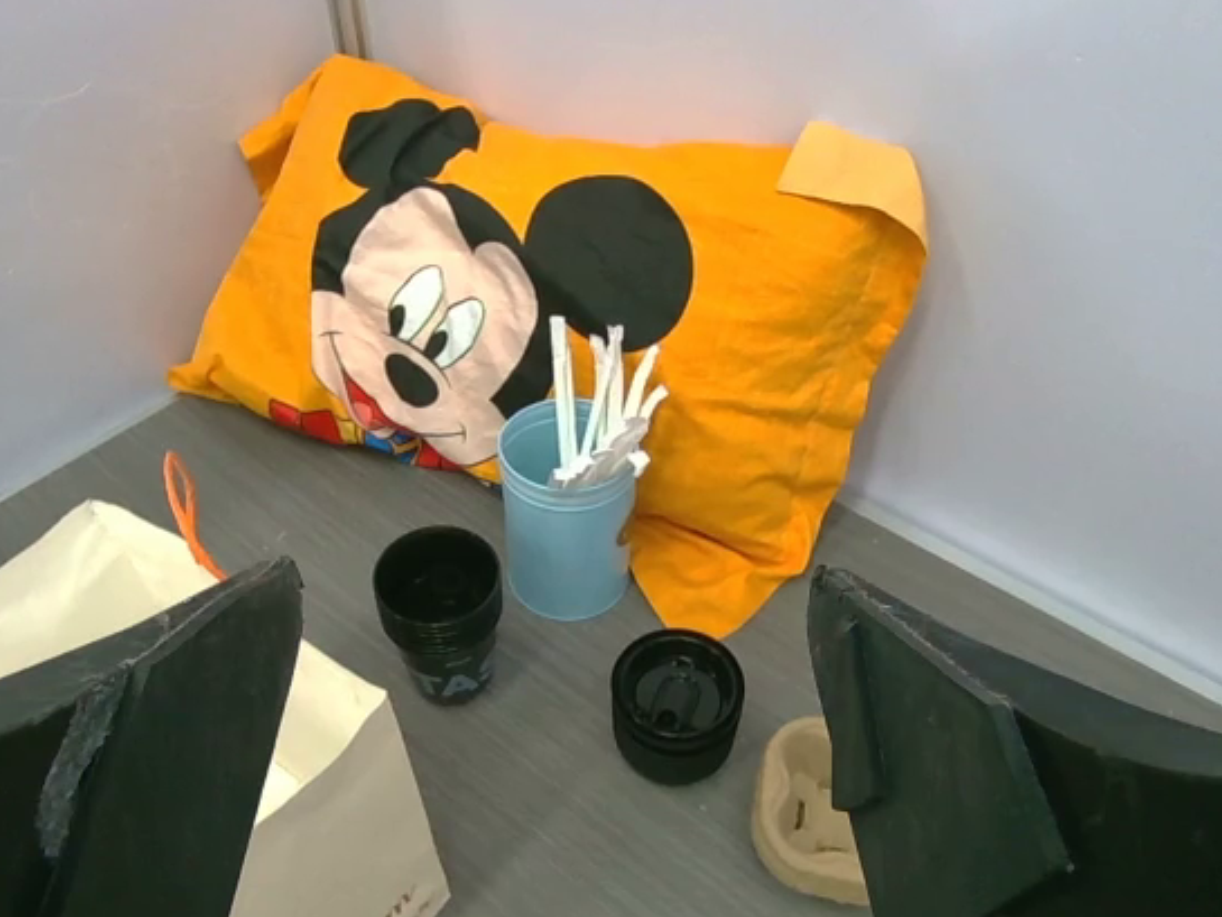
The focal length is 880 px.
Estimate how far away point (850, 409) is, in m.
0.718
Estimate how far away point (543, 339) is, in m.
0.731
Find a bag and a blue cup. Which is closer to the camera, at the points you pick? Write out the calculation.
Bag: pixel (341, 882), depth ≈ 42.6 cm
Blue cup: pixel (566, 541), depth ≈ 66.5 cm
Compare the depths: 42.6 < 66.5
Answer: bag
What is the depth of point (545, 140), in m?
0.759
